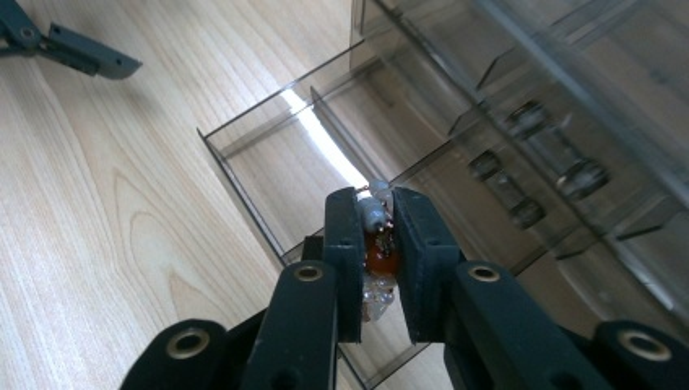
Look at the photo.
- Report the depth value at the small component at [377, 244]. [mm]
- Somewhere near 95 mm.
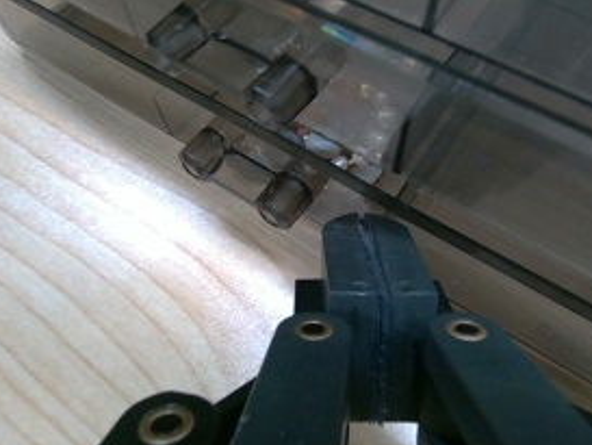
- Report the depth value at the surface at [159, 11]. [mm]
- Somewhere near 100 mm.
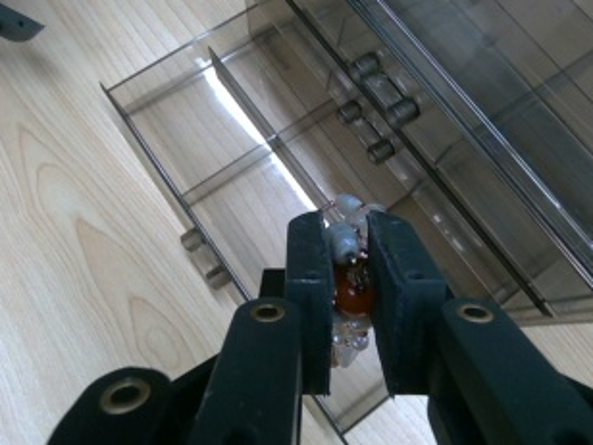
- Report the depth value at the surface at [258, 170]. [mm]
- Somewhere near 253 mm.
